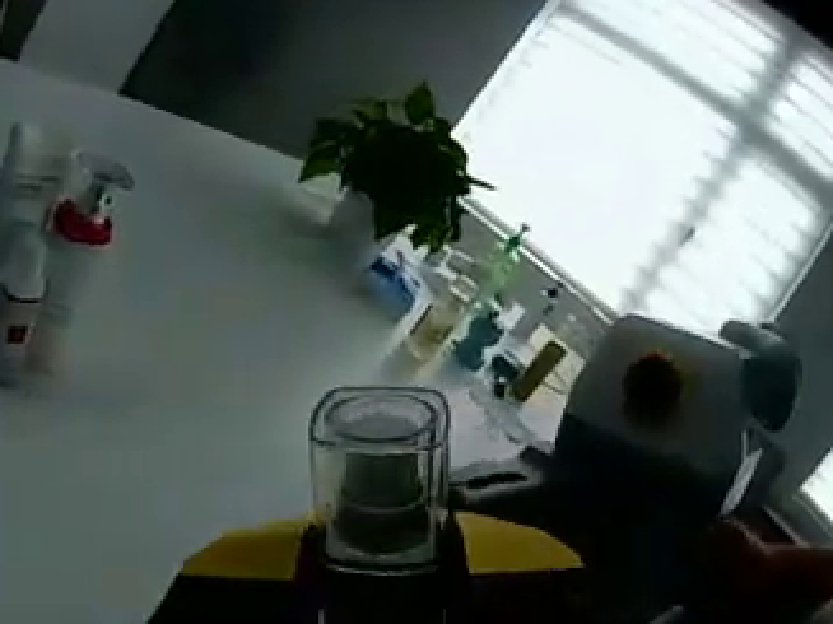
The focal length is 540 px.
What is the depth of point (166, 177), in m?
0.868
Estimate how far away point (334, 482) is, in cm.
9.9
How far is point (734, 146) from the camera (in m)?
1.971
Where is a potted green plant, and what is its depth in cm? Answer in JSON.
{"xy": [393, 154], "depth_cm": 106.3}
